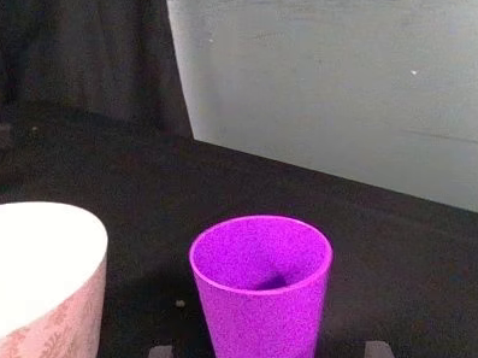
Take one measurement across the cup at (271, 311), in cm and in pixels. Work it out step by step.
Physical span ≈ 5.5 cm
Edge pixels: (208, 329), (323, 298)
Span in the image = √((323 - 208)² + (329 - 298)²) = 119 px
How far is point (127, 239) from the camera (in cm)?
40.2
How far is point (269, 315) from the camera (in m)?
0.201
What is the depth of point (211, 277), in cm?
24.2
